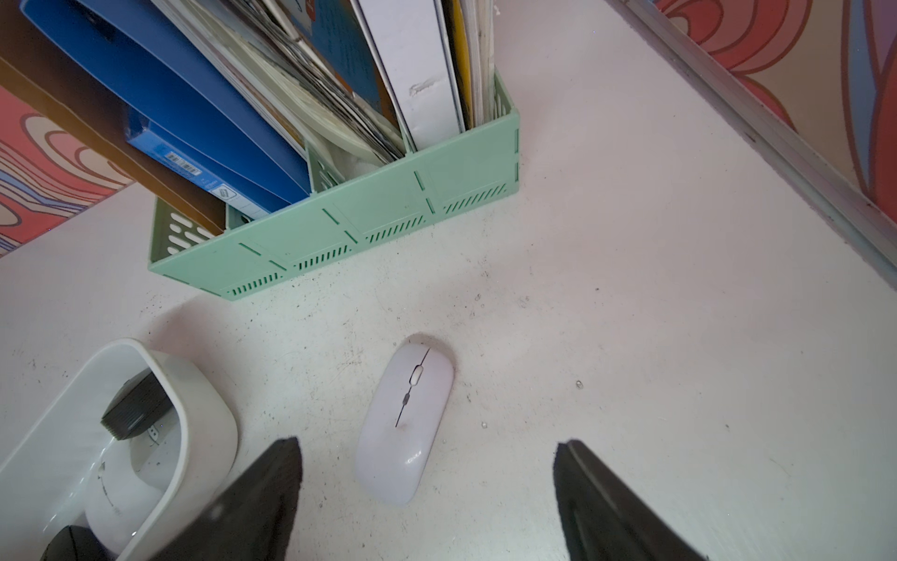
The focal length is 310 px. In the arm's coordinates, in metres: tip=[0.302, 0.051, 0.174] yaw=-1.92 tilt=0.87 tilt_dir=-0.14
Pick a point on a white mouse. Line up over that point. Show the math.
White mouse: pixel (403, 417)
Spot straight below the gripper: (486, 433)
Offset right in the picture ≈ -0.060 m
Offset up in the picture ≈ 0.011 m
Picture right, in the arm's axes = (cos(yaw), sin(yaw)) = (cos(-1.92), sin(-1.92)) = (-0.342, -0.940)
Picture up, in the arm's axes = (-sin(yaw), cos(yaw)) = (0.940, -0.342)
Move = offset right × picture right + offset up × picture up = -0.060 × (-0.342, -0.940) + 0.011 × (0.940, -0.342) = (0.031, 0.053) m
Target = tip + move = (0.302, 0.051) + (0.031, 0.053) = (0.333, 0.104) m
Length of the move = √(0.031² + 0.053²) = 0.061 m
Already lined up (within 0.02 m)? 0.061 ≥ 0.02, so no
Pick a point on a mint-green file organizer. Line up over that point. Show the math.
Mint-green file organizer: pixel (456, 176)
Spot straight below the gripper: (486, 433)
Offset right in the picture ≈ -0.009 m
Offset up in the picture ≈ 0.185 m
Picture right, in the arm's axes = (cos(yaw), sin(yaw)) = (cos(-1.92), sin(-1.92)) = (-0.342, -0.940)
Picture up, in the arm's axes = (-sin(yaw), cos(yaw)) = (0.940, -0.342)
Move = offset right × picture right + offset up × picture up = -0.009 × (-0.342, -0.940) + 0.185 × (0.940, -0.342) = (0.177, -0.055) m
Target = tip + move = (0.302, 0.051) + (0.177, -0.055) = (0.479, -0.004) m
Length of the move = √(0.177² + (-0.055)²) = 0.185 m
Already lined up (within 0.02 m)? 0.185 ≥ 0.02, so no
